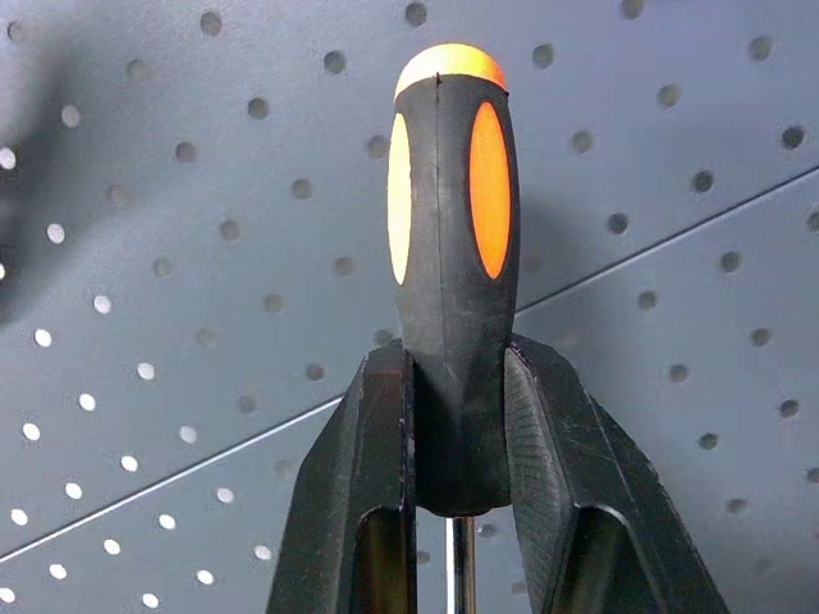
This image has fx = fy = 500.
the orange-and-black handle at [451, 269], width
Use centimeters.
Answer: 2.1 cm.
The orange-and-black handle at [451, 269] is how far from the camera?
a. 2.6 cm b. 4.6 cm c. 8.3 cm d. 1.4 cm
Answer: c
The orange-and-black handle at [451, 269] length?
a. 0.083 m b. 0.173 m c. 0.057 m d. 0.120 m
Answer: a
